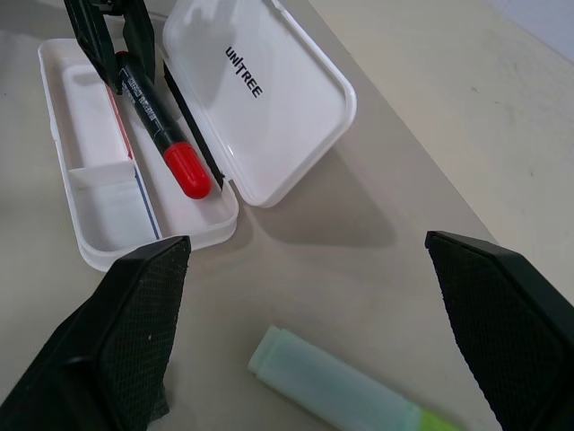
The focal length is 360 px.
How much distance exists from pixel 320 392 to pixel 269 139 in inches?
5.32

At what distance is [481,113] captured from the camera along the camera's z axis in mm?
365

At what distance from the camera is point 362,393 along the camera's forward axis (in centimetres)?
17.5

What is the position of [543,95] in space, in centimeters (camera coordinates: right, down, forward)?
(30.9, -14.1, 41.4)

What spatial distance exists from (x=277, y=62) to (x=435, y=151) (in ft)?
0.593

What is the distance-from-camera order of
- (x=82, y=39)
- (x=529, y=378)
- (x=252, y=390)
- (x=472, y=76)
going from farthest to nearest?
(x=472, y=76)
(x=82, y=39)
(x=252, y=390)
(x=529, y=378)

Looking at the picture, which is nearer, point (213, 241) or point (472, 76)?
point (213, 241)

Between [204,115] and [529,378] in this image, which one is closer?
[529,378]

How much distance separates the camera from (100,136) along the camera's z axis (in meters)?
0.241

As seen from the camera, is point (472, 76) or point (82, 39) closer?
point (82, 39)

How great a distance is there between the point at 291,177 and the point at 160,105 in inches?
4.30

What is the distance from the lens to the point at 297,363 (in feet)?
0.587

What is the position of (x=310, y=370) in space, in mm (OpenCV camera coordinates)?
(14, 78, 178)

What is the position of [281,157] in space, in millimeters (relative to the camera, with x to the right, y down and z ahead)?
(-1, -31, 192)

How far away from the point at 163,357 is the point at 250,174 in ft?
0.458

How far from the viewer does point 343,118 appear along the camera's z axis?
0.165m

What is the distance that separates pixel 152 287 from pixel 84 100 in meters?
0.238

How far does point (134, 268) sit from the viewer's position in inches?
2.86

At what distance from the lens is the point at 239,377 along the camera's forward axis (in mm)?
169

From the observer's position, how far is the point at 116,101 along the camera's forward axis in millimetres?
265

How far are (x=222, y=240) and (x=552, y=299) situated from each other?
173 millimetres

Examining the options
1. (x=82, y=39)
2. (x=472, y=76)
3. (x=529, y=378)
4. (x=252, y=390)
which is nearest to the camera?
(x=529, y=378)

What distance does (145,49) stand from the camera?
24.3 cm
